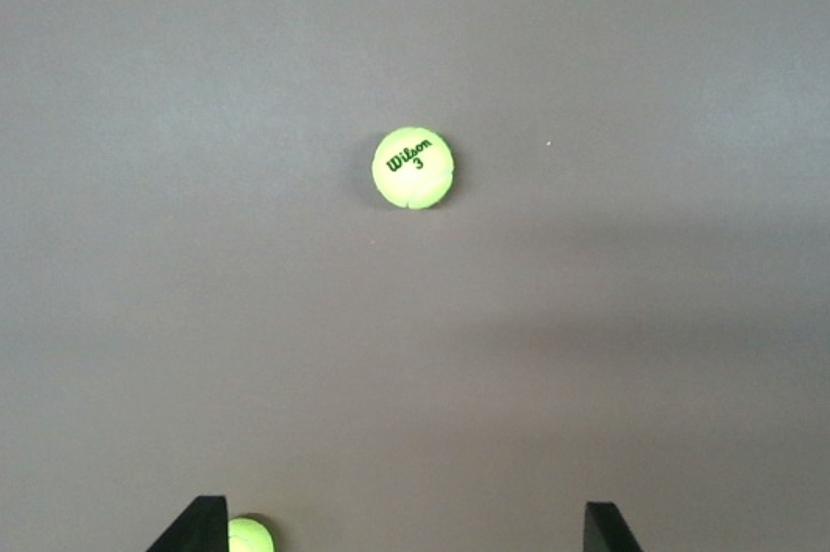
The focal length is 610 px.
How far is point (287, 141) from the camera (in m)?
0.546
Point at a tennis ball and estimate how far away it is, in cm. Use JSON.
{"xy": [414, 161], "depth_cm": 48.9}
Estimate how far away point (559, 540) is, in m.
0.632
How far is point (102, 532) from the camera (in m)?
0.639
